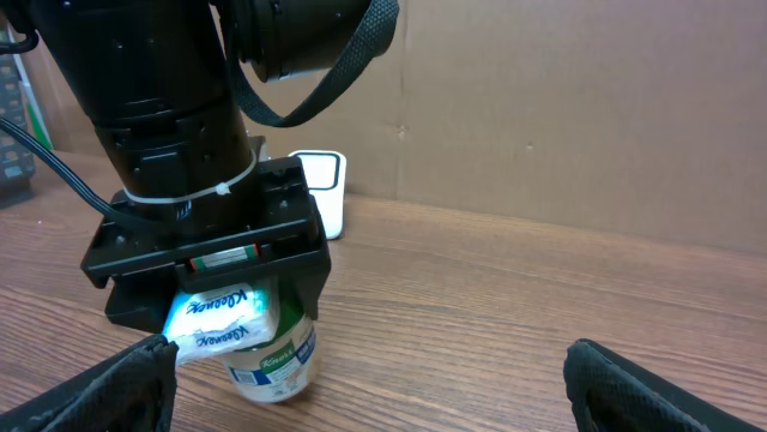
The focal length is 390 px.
Prompt: Which side of the frame, right or left, is free of the Kleenex pack?
Response: Right

Prompt: Would taping a card over the left half of the image leave the Kleenex pack mostly uncovered?
Response: No

